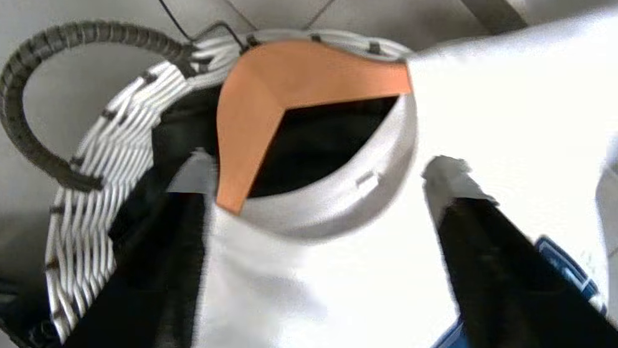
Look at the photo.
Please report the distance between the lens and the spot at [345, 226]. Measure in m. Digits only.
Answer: 0.270
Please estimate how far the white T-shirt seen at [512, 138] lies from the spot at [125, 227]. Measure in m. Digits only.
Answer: 0.294
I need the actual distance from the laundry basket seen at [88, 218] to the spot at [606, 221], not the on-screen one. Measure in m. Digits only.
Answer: 0.710
